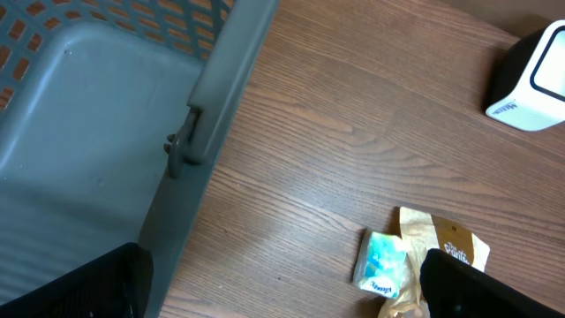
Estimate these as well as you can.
<question>move needed by the fingertips to reach the green packet at pixel (381, 274), gripper frame
Tell me briefly.</question>
<answer>The fingertips need to go 12.0cm right, 20.6cm down and 18.1cm forward.</answer>
<question>In the approach direction, what's the distance between the fingertips and the grey basket at pixel (126, 70)? Tell me briefly.</question>
<answer>Still 32.1cm.</answer>
<question>how far left right up down to get on the grey basket at pixel (126, 70)
Tell me briefly.</question>
<answer>Go 20.9cm left and 1.3cm up.</answer>
